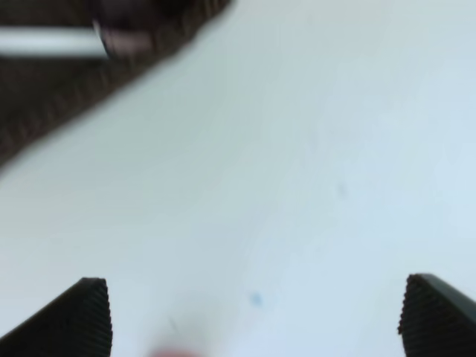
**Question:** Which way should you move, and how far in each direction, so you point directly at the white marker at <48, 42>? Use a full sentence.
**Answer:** Centering the claw on the white marker at <48, 42> means moving it 154 millimetres to the left and 36 millimetres up.

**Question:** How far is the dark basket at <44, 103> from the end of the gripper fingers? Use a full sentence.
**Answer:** Distance from the claw tips to the dark basket at <44, 103> is estimated at 305 millimetres.

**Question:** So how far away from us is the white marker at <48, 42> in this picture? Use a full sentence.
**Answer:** Measured from the camera, the white marker at <48, 42> is 359 millimetres away.

